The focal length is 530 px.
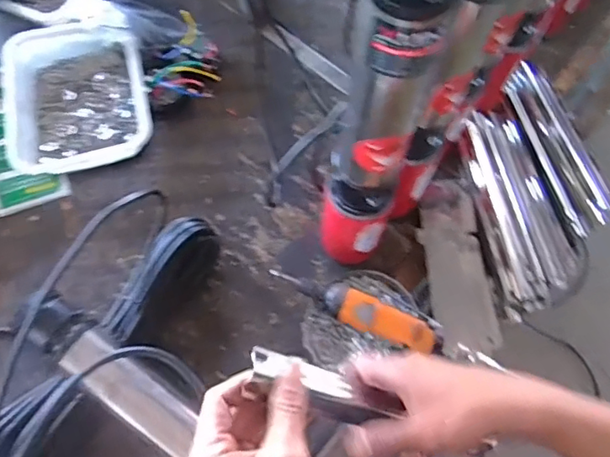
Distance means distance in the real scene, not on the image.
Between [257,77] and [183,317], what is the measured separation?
0.39m

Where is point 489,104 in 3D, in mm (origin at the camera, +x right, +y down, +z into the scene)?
(293, -197, 813)

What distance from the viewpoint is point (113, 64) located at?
82.0 cm

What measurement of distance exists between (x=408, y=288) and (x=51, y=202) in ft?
1.68

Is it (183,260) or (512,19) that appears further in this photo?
(183,260)

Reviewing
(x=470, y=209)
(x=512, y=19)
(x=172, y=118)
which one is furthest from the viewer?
(x=172, y=118)

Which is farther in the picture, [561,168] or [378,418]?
[561,168]

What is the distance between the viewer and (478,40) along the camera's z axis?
1.515 ft

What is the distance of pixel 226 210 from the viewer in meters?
0.76

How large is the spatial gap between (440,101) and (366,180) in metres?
0.11

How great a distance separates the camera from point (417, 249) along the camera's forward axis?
0.73m

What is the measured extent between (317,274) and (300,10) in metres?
0.42

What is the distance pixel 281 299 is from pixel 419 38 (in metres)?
0.47

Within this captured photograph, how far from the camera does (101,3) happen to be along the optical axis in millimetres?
827

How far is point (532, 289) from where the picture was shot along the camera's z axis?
70.7 cm

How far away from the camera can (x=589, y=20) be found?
87.9 cm

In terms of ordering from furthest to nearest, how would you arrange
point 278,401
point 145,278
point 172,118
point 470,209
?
1. point 172,118
2. point 470,209
3. point 145,278
4. point 278,401

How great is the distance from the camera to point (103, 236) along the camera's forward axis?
734 mm

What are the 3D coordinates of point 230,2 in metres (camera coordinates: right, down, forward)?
(-0.126, -0.383, 0.851)

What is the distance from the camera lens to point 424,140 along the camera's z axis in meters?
0.60

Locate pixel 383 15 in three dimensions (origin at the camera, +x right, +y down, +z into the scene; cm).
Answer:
(5.0, -13.4, 31.6)

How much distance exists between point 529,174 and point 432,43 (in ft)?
1.72

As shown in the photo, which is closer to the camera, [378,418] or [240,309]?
[378,418]
